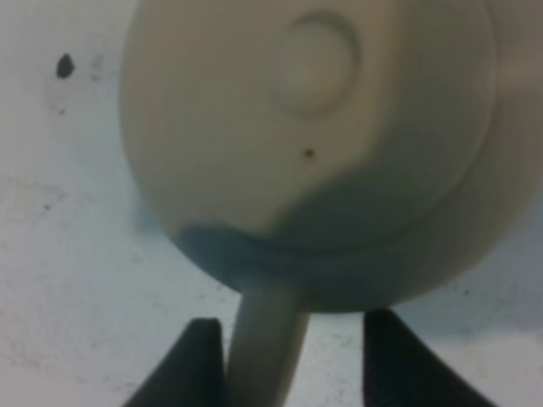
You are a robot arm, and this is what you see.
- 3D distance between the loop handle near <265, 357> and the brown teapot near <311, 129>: 1.7 inches
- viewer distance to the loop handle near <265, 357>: 4.3 inches
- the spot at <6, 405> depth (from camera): 7.6 inches
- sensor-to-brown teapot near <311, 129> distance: 4.1 inches
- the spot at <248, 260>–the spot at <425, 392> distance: 1.6 inches
